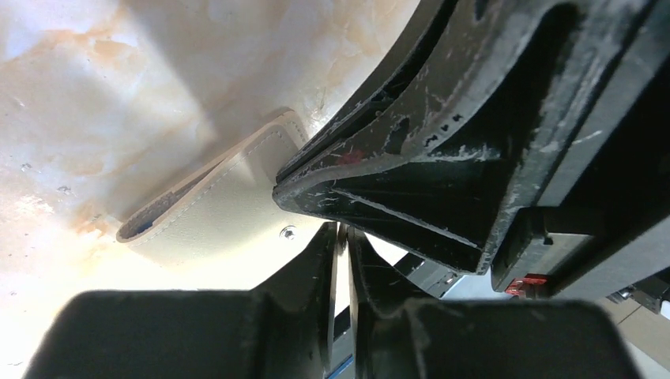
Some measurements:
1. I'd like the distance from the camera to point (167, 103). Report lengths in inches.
4.4
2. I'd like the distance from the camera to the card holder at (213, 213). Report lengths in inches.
5.1
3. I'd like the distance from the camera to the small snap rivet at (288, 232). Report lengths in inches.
6.3
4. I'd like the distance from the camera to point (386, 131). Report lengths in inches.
3.0
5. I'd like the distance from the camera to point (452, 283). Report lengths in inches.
16.3
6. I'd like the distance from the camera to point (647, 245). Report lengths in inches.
2.2
